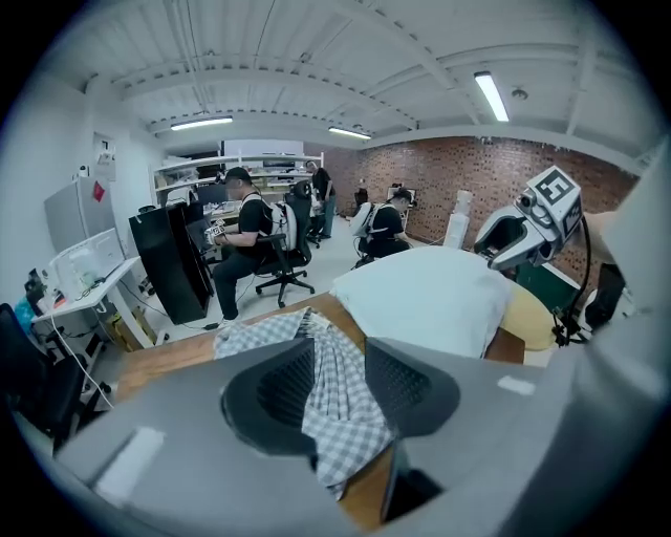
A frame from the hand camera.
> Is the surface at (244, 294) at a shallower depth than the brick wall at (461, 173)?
yep
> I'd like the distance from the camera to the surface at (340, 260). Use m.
2.35
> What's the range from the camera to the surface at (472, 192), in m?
2.39
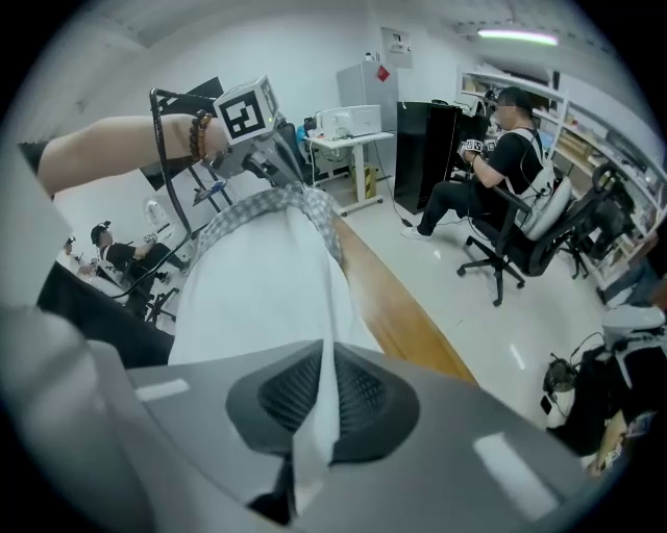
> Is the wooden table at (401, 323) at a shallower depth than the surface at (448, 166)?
yep
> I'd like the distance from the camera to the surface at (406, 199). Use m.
1.46
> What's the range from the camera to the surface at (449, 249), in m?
1.14
